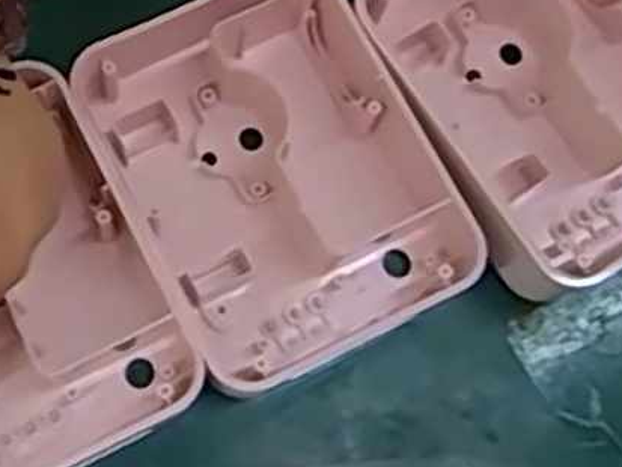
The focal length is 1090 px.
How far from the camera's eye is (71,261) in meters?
0.376

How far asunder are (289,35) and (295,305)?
0.329 ft

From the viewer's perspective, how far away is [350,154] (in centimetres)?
39.5

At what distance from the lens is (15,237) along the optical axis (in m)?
0.293

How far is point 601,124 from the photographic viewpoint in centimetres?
38.5

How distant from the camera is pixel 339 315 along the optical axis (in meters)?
0.386

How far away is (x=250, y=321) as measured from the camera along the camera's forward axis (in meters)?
0.382

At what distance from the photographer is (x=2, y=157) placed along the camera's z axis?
291 millimetres

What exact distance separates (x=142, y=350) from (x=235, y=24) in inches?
4.66

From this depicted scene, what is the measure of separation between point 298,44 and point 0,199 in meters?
0.152

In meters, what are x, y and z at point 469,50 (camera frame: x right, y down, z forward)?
(0.059, -0.069, 0.415)

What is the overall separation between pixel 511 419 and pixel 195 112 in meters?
0.153

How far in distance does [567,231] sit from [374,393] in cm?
9.1

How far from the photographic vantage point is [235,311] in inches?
15.04

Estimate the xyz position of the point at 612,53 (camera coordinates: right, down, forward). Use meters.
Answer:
(0.113, -0.068, 0.424)

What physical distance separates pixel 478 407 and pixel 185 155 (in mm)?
134

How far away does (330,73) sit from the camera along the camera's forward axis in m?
0.400

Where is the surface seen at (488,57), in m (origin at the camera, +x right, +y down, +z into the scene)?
(0.065, -0.065, 0.411)
